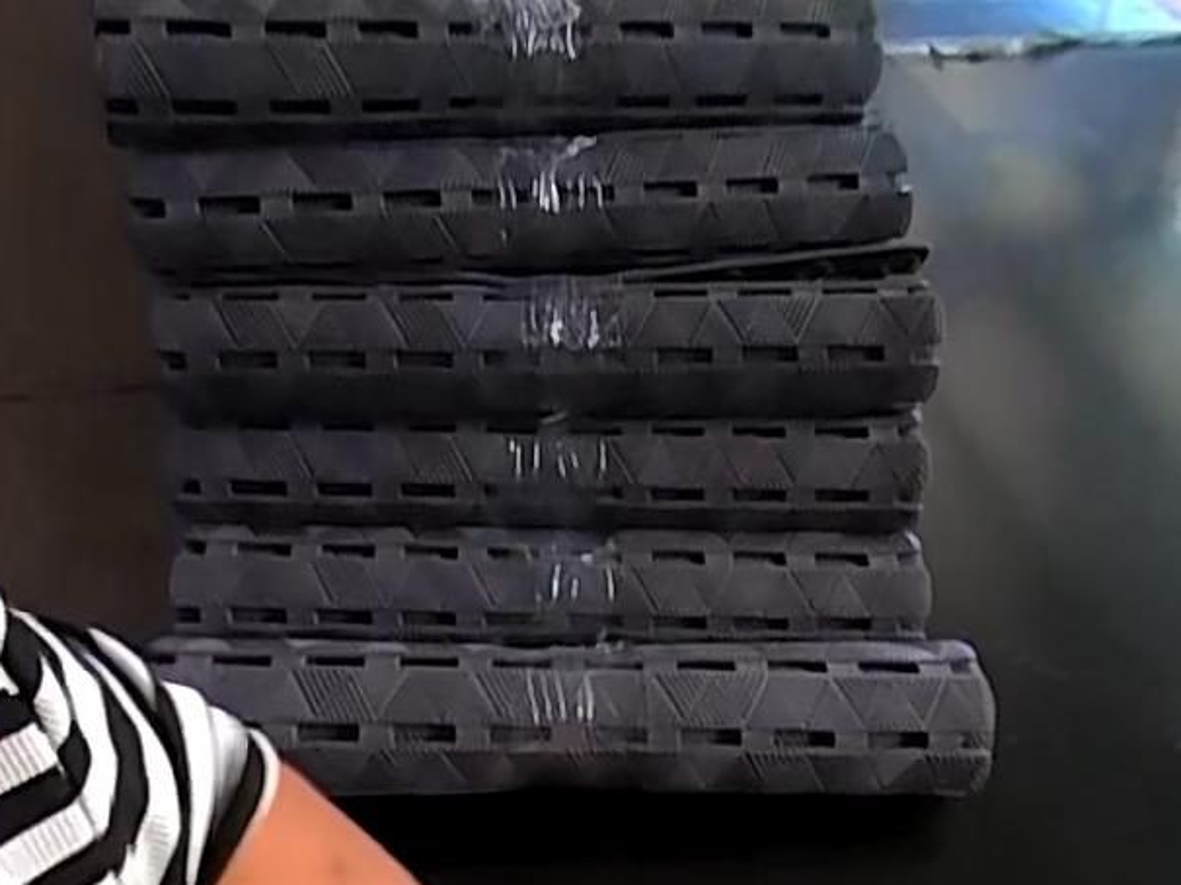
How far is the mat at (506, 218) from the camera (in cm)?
57.8
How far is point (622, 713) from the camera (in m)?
0.52
